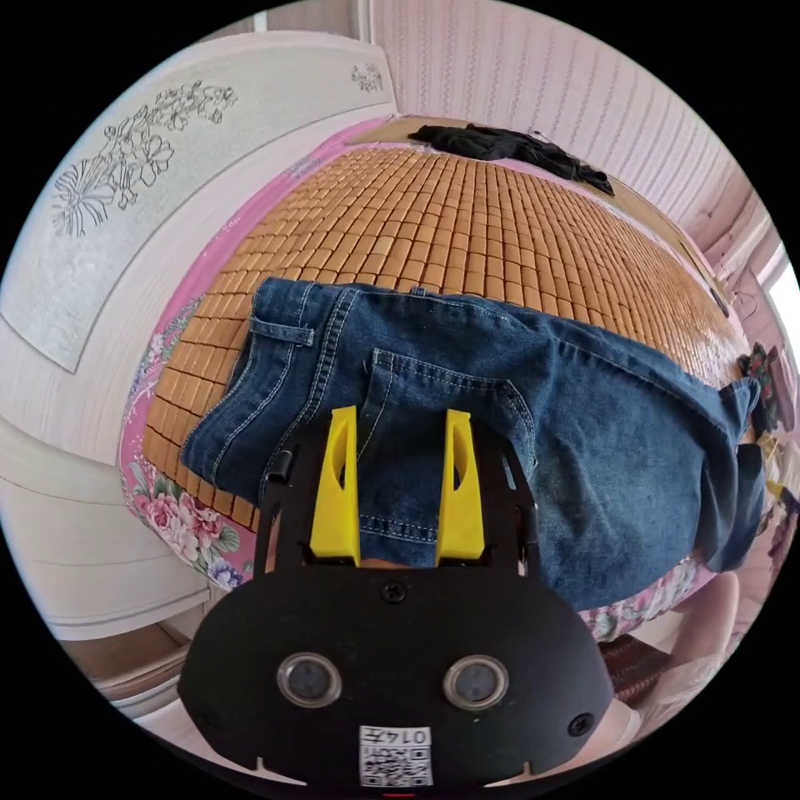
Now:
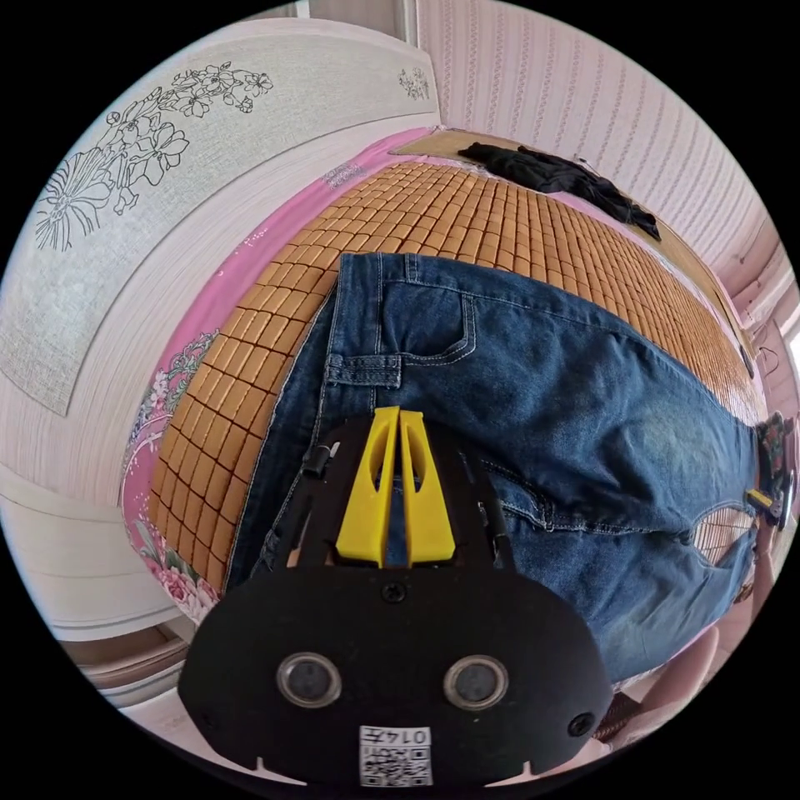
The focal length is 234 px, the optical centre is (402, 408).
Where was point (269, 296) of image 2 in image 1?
[245, 260]
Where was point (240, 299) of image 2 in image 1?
[222, 268]
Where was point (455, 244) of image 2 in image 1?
[391, 204]
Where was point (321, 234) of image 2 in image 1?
[285, 212]
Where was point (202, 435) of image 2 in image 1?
[192, 363]
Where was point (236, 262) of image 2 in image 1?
[217, 244]
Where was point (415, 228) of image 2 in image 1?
[359, 197]
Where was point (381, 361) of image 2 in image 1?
moved
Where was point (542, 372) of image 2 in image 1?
moved
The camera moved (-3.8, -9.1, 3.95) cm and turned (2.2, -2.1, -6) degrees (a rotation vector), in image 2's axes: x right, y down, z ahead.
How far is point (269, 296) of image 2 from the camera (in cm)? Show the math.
Same point in image 1: (245, 260)
Lens distortion: too large to triangulate
Depth by eye ≈ 21.6 cm
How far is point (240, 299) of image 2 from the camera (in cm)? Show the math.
Same point in image 1: (222, 268)
Lens distortion: too large to triangulate
Depth by eye ≈ 22.0 cm
